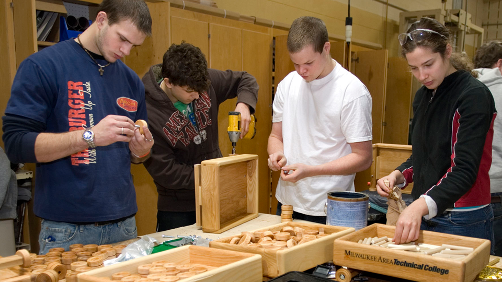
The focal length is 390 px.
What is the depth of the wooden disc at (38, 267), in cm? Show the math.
Edge pixels: (30, 267), (46, 267)
Physical size: about 5.1 cm
Apparent size = 46 - 30 = 16 px
Distance from the camera = focal length * physical size / apparent size = 390 * 5.1 / 16 = 124.3 cm
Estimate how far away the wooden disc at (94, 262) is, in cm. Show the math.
Edge pixels: (87, 262), (103, 260)
Physical size: about 5.3 cm
Apparent size = sqrt((103 - 87)^2 + (262 - 260)^2) = 16 px
Distance from the camera = focal length * physical size / apparent size = 390 * 5.3 / 16 = 129.2 cm
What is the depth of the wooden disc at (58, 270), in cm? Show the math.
Edge pixels: (50, 264), (63, 278)
Physical size: about 6.1 cm
Apparent size = sqrt((63 - 50)^2 + (278 - 264)^2) = 19 px
Distance from the camera = focal length * physical size / apparent size = 390 * 6.1 / 19 = 125.2 cm
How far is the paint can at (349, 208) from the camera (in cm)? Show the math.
Edge pixels: (324, 206), (369, 206)
Physical size: about 17.1 cm
Apparent size = 369 - 324 = 45 px
Distance from the camera = focal length * physical size / apparent size = 390 * 17.1 / 45 = 148.2 cm
